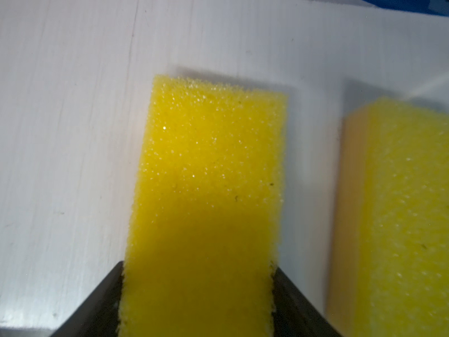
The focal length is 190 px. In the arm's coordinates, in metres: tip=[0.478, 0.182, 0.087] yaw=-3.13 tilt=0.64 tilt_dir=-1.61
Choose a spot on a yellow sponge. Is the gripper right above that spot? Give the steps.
Yellow sponge: at (402, 280)
Going straight down, the gripper lands at: (196, 265)
Gap right in the image ≈ 0.092 m
Gap up in the image ≈ 0.000 m
Image right, in the arm's axes = (cos(yaw), sin(yaw)) = (cos(-3.13), sin(-3.13)) = (-1.000, -0.012)
Image up, in the arm's axes = (-sin(yaw), cos(yaw)) = (0.012, -1.000)
Move = gap right × image right + gap up × image up = 0.092 × (-1.000, -0.012) + 0.000 × (0.012, -1.000) = (-0.092, -0.001) m
Target = tip + move = (0.478, 0.182) + (-0.092, -0.001) = (0.386, 0.181) m
Distance to move = √((-0.092)² + (-0.001)²) = 0.092 m
Lined up (within 0.02 m)? 0.092 ≥ 0.02, so no
